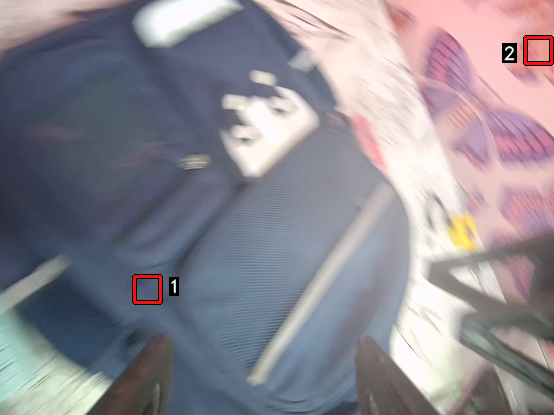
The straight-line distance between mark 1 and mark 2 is 709 millimetres.
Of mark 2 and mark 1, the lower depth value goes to mark 1.
